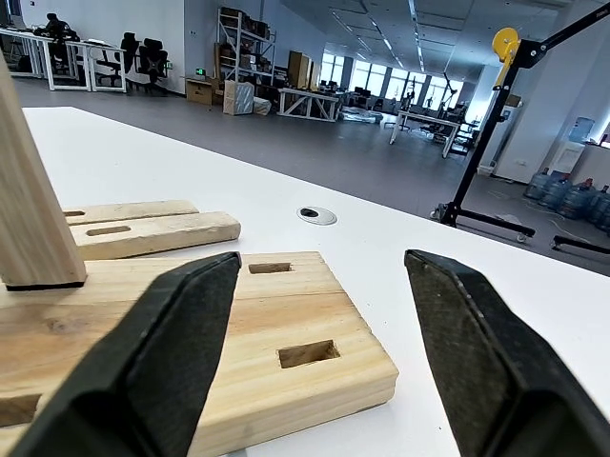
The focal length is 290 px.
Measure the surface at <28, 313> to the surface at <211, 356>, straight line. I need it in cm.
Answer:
14.3 centimeters
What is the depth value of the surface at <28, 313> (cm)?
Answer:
15.2 centimeters
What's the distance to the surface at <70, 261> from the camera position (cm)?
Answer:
16.4 centimeters
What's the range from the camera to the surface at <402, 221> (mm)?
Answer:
436 millimeters
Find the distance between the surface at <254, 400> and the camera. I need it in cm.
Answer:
13.3 centimeters
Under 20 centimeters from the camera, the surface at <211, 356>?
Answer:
Yep
